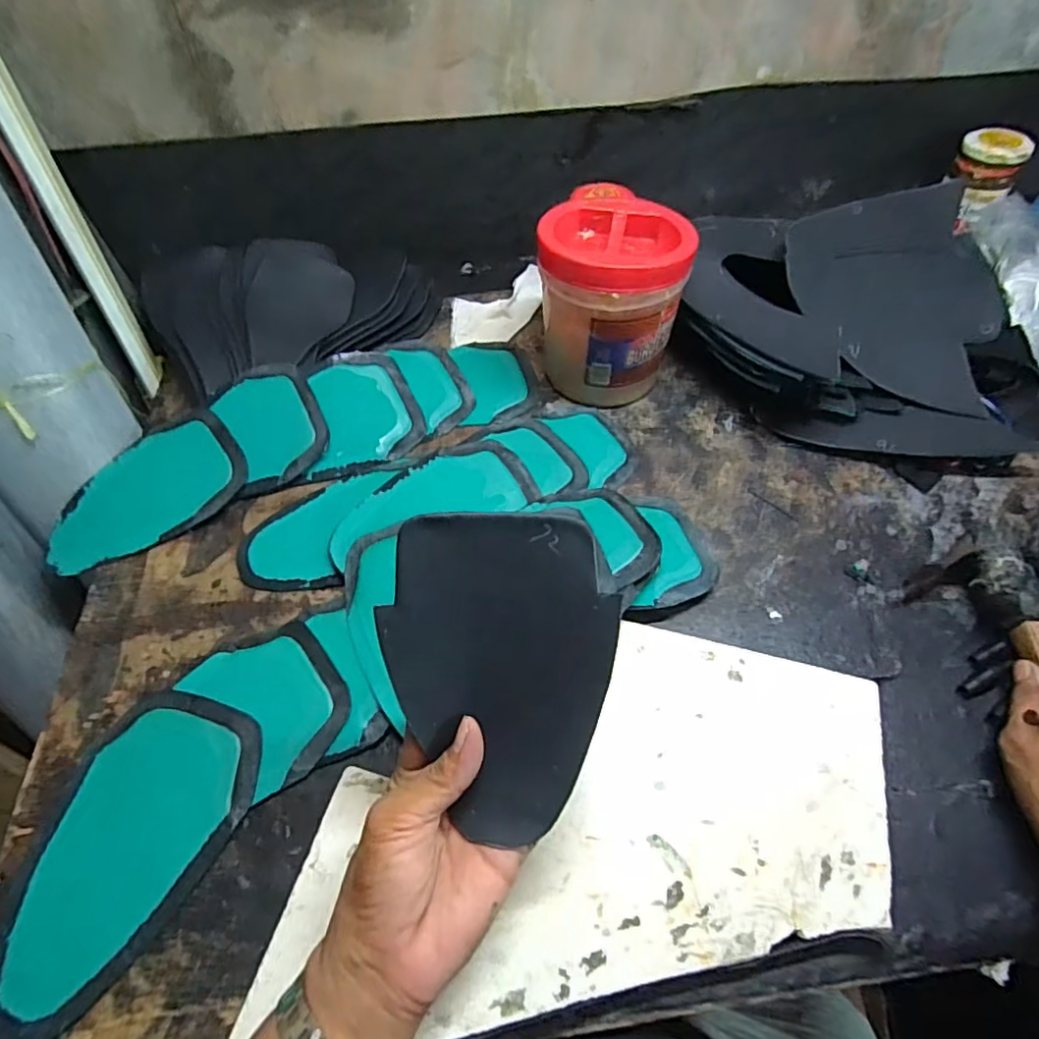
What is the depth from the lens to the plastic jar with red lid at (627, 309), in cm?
49.8
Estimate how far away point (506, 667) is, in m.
0.26
